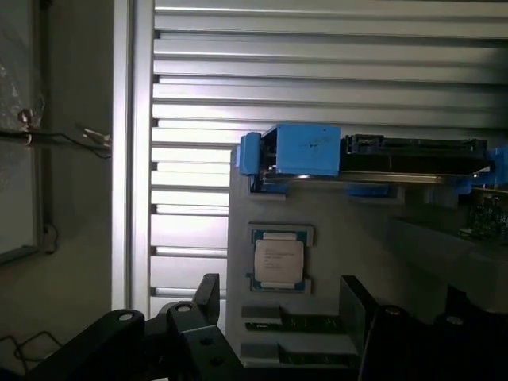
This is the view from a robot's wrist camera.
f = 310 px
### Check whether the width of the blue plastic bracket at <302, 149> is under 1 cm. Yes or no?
No.

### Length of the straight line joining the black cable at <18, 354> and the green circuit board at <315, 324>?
140.7 cm.

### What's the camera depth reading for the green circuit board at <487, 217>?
23.6 cm.

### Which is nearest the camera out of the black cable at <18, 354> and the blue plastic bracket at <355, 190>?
The blue plastic bracket.

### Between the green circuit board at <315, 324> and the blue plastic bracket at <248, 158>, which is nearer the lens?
The blue plastic bracket.

